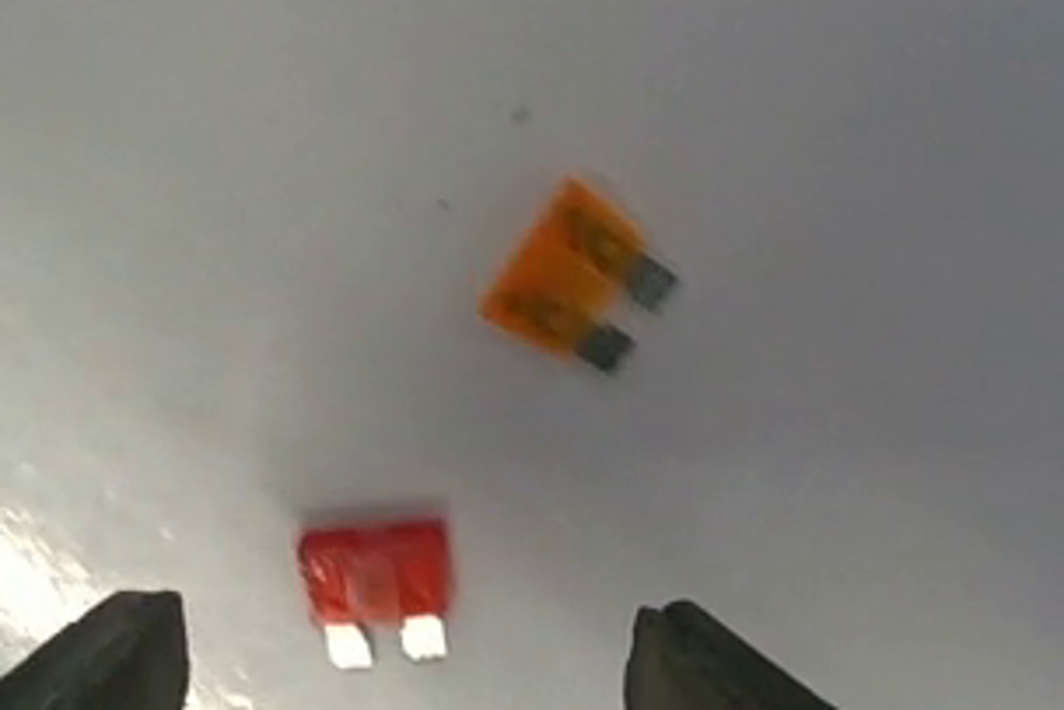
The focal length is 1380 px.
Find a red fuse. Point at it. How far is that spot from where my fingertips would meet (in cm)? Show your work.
Where the fingertips would meet: pixel (377, 627), depth ≈ 14.9 cm
Red fuse: pixel (386, 571), depth ≈ 17.6 cm
Forward = object depth - fingertip depth = 17.6 - 14.9 = 2.7 cm
Right of the fingertips ≈ 0.0 cm
Down from the fingertips ≈ -0.4 cm
Straight-line distance = √(forward² + right² + down²) = √(2.7² + 0.0² + (-0.4)²) = 2.7 cm
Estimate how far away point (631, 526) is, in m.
0.175
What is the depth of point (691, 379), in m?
0.170
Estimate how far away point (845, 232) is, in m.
0.164
